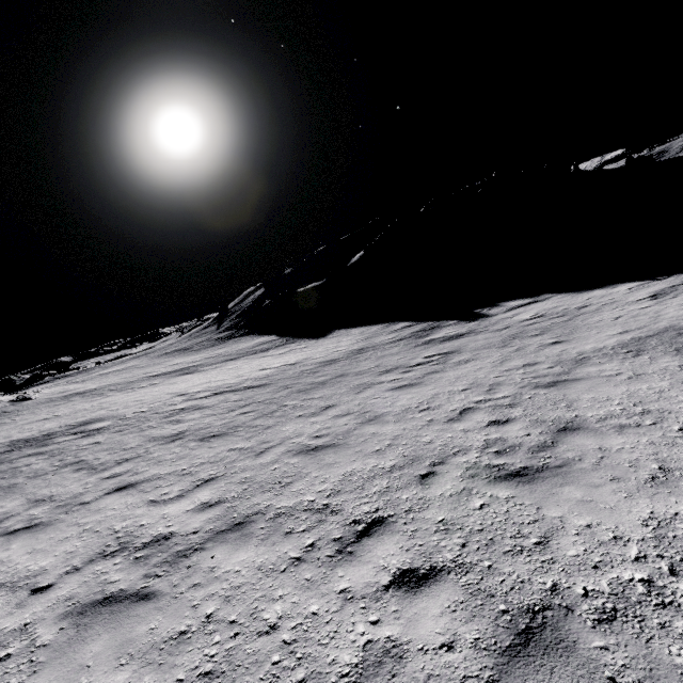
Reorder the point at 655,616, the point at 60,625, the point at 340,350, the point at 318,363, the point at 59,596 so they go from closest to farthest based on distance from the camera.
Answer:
the point at 655,616 < the point at 60,625 < the point at 59,596 < the point at 318,363 < the point at 340,350

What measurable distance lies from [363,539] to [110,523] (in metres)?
5.00

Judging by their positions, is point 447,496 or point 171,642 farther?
point 447,496

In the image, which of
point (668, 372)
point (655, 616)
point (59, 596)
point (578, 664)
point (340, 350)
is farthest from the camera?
point (340, 350)

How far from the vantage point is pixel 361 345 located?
2117 centimetres

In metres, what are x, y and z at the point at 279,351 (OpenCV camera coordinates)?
(-5.06, 0.82, 27.66)

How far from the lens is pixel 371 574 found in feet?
12.6

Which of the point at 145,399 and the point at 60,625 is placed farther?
the point at 145,399

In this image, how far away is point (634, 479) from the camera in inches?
174

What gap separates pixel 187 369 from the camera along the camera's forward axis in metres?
29.5

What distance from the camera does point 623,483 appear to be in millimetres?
4387

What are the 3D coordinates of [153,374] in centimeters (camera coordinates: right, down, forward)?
(-1770, 306, 3209)

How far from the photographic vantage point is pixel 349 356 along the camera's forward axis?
18.2 meters

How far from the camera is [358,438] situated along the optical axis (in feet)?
25.2

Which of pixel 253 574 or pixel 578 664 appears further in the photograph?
pixel 253 574

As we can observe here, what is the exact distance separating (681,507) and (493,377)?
6.03m

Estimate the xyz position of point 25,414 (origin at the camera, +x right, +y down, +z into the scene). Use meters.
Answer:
(-21.28, 4.92, 22.97)

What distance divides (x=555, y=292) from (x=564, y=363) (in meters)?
12.0

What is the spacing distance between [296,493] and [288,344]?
25.7 m

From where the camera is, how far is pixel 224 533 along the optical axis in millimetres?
5250

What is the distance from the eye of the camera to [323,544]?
14.8ft

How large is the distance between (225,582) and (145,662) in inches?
39.4

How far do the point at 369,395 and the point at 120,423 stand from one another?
11.2 meters
